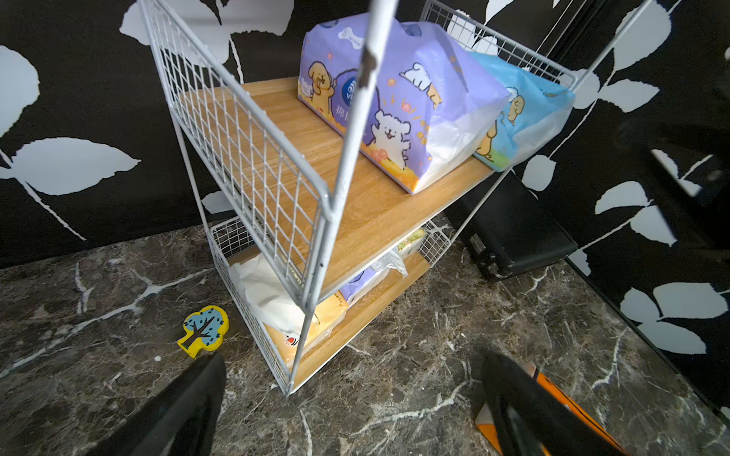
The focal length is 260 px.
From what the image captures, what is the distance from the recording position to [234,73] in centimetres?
31.4

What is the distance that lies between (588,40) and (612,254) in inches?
17.52

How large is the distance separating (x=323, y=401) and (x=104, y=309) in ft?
0.939

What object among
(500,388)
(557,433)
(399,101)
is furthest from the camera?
(399,101)

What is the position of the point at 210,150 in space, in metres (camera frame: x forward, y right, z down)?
(0.179, -0.103, -0.046)

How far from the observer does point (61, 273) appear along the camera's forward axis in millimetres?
321

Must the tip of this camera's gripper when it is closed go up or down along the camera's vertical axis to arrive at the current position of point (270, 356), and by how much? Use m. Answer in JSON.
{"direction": "down", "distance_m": 0.097}

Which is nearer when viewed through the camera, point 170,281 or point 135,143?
point 135,143

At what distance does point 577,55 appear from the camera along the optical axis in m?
0.566

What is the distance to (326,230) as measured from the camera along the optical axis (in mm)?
95

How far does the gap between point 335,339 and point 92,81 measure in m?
0.376

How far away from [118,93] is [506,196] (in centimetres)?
65.5

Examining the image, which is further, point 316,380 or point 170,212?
point 170,212

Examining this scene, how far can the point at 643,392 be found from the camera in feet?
1.417

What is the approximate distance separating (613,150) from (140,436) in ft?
2.622

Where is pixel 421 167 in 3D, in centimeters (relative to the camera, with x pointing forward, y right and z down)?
(16.9, 4.1, -3.3)

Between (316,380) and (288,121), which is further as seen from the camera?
(316,380)

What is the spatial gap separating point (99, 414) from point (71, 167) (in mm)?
257

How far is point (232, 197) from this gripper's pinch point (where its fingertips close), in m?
0.128

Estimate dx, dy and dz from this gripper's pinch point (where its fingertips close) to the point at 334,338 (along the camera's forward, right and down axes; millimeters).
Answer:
(249, -33, 97)

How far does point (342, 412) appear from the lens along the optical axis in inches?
12.20

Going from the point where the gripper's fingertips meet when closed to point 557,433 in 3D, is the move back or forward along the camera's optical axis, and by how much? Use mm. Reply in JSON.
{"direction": "back", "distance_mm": 35}

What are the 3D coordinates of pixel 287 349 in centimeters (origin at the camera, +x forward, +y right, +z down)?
(27.7, -7.7, 13.0)

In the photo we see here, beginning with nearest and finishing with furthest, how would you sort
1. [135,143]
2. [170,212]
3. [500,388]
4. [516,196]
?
[500,388] → [135,143] → [170,212] → [516,196]

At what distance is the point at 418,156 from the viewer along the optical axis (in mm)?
167

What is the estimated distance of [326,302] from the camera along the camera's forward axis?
0.314 meters

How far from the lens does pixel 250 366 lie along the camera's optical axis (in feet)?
1.030
